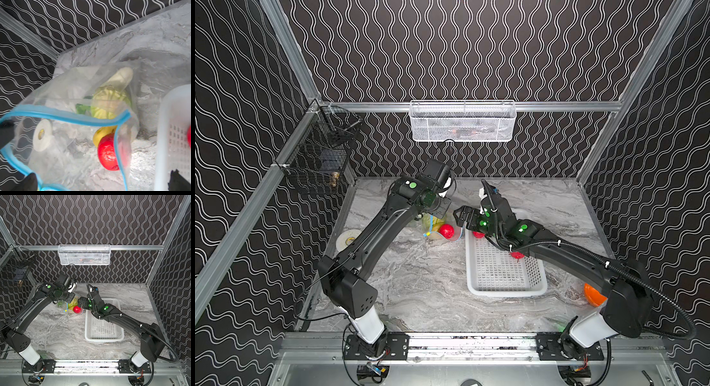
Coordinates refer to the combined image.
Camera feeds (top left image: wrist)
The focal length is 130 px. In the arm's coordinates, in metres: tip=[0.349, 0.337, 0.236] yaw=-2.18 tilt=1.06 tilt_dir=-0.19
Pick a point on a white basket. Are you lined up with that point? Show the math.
White basket: pixel (163, 133)
Spot straight below the gripper: (153, 176)
Error right in the image: about 0.024 m
Error up in the image: about 0.052 m
Image right, in the arm's axes = (cos(yaw), sin(yaw)) = (cos(-2.18), sin(-2.18)) = (-0.572, -0.820)
Image up, in the arm's axes = (-sin(yaw), cos(yaw)) = (0.820, -0.572)
Move = error right * image right + error up * image up = 0.024 * (-0.572, -0.820) + 0.052 * (0.820, -0.572) = (0.029, -0.049) m
Target = tip + move = (0.349, 0.337) + (0.029, -0.049) = (0.378, 0.288) m
Length of the move = sqrt(0.029^2 + (-0.049)^2) = 0.057 m
Lined up (within 0.02 m)? 0.057 >= 0.02, so no
